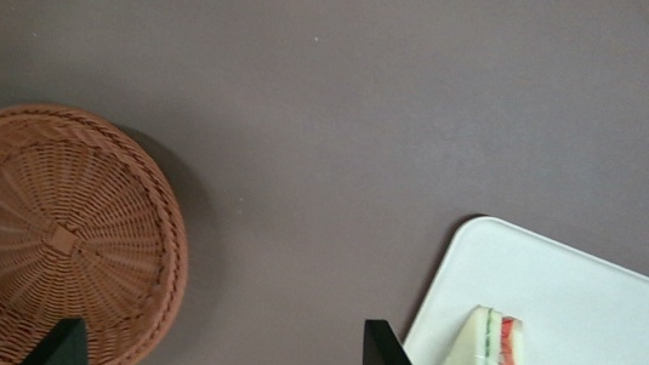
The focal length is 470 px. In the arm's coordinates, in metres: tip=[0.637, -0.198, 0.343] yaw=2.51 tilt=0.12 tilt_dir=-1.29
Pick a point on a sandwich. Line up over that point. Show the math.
Sandwich: pixel (493, 355)
Spot straight below the gripper: (281, 192)
Error right in the image ≈ 0.210 m
Error up in the image ≈ -0.156 m
Image right, in the arm's axes = (cos(yaw), sin(yaw)) = (cos(2.51), sin(2.51)) = (-0.807, 0.590)
Image up, in the arm's axes = (-sin(yaw), cos(yaw)) = (-0.590, -0.807)
Move = error right · image right + error up · image up = 0.210 · (-0.807, 0.590) + (-0.156) · (-0.590, -0.807) = (-0.077, 0.250) m
New position = tip + move = (0.637, -0.198) + (-0.077, 0.250) = (0.560, 0.052) m
Length of the move = √((-0.077)² + 0.250²) = 0.262 m
Lined up already (within 0.02 m)? 0.262 ≥ 0.02, so no
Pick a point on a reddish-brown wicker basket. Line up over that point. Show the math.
Reddish-brown wicker basket: pixel (50, 240)
Spot straight below the gripper: (281, 192)
Error right in the image ≈ -0.253 m
Error up in the image ≈ -0.052 m
Image right, in the arm's axes = (cos(yaw), sin(yaw)) = (cos(2.51), sin(2.51)) = (-0.807, 0.590)
Image up, in the arm's axes = (-sin(yaw), cos(yaw)) = (-0.590, -0.807)
Move = error right · image right + error up · image up = -0.253 · (-0.807, 0.590) + (-0.052) · (-0.590, -0.807) = (0.235, -0.107) m
New position = tip + move = (0.637, -0.198) + (0.235, -0.107) = (0.872, -0.305) m
Length of the move = √(0.235² + (-0.107)²) = 0.258 m
Lined up already (within 0.02 m)? 0.258 ≥ 0.02, so no
